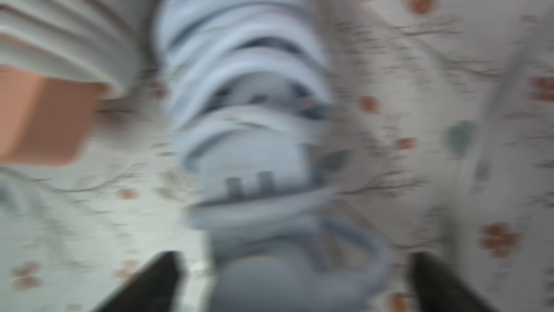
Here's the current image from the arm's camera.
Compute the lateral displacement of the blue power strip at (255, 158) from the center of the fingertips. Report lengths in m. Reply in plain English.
Centering the tool tip on the blue power strip at (255, 158) calls for a sideways translation of 0.014 m left.

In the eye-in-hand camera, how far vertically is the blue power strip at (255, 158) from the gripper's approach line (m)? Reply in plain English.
In the wrist view, the vertical jog that puts the tool tip in line with the blue power strip at (255, 158) is 0.043 m up.

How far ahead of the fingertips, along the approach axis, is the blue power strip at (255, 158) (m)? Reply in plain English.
The remaining forward travel before the fingers are even with the blue power strip at (255, 158) is 0.007 m.

